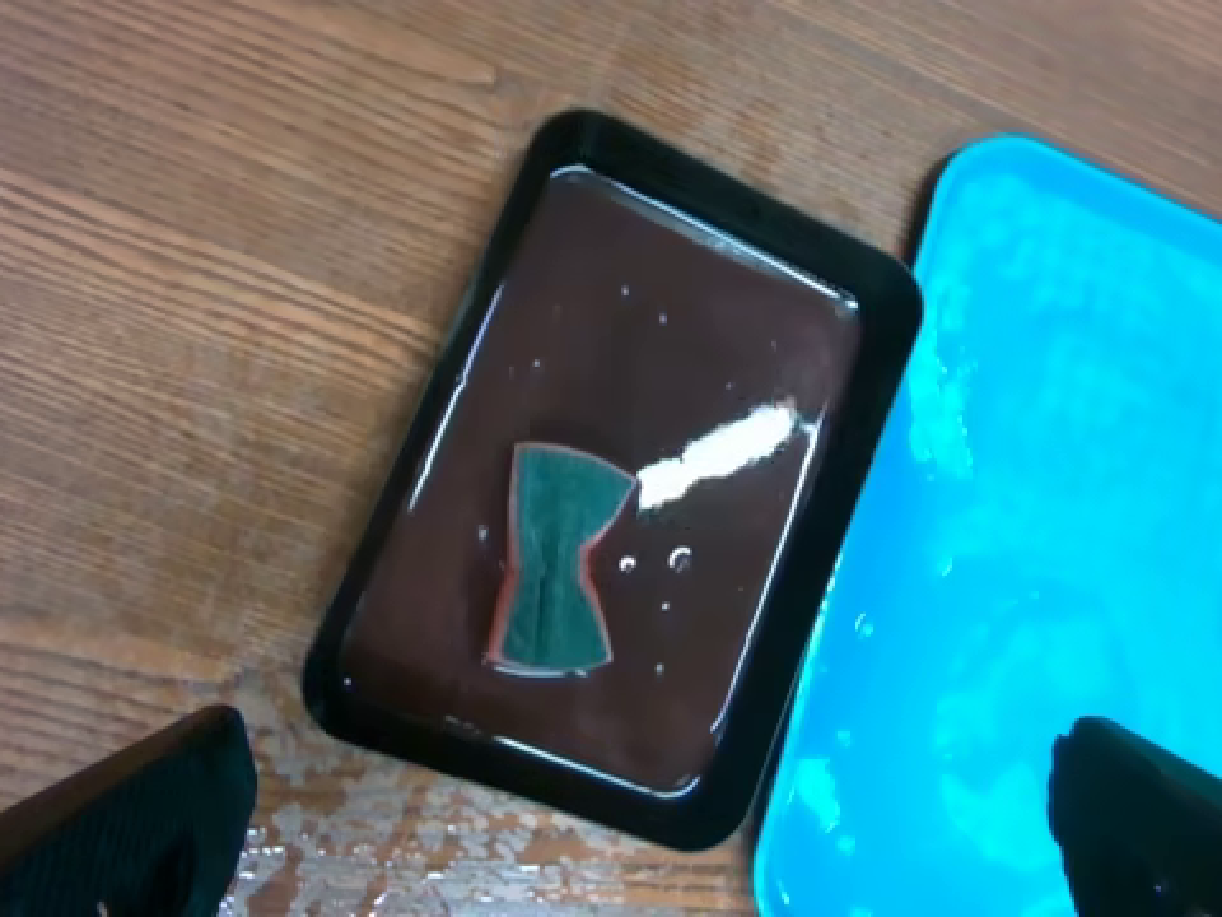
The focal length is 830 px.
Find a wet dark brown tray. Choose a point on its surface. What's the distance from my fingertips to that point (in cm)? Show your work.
Where the fingertips would meet: pixel (646, 753), depth ≈ 9.5 cm
Wet dark brown tray: pixel (688, 329), depth ≈ 38.3 cm
Forward = object depth - fingertip depth = 38.3 - 9.5 = 28.8 cm
Right of the fingertips ≈ 1.7 cm
Down from the fingertips ≈ -9.4 cm
Total distance = sqrt(forward^2 + right^2 + down^2) = sqrt(28.8^2 + 1.7^2 + (-9.4)^2) = 30.3 cm
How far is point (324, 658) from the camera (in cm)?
32.5
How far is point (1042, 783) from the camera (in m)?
0.41
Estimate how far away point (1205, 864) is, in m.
0.07
